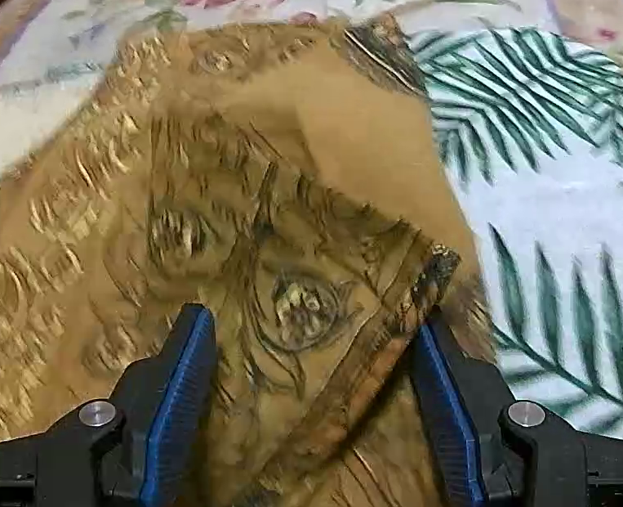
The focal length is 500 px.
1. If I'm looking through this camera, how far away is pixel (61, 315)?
17.3 cm
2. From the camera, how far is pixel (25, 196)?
20.9 cm
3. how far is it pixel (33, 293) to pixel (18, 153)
9.3 cm
